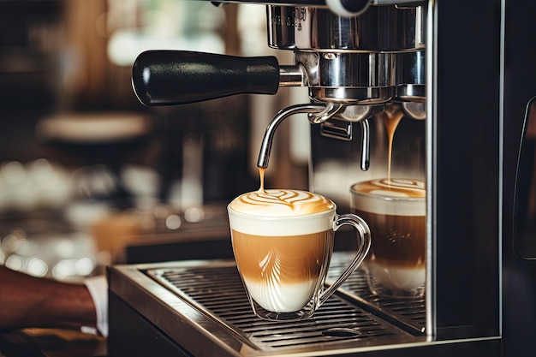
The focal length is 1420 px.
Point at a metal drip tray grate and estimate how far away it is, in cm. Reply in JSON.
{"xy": [269, 334], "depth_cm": 108.1}
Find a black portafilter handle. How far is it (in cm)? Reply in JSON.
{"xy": [200, 77], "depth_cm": 106.3}
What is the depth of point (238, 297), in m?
1.203
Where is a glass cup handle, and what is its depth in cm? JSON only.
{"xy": [360, 249], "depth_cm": 113.0}
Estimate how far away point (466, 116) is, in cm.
107.1
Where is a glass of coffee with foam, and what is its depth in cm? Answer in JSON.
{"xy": [289, 249], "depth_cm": 109.9}
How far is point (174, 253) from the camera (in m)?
1.474
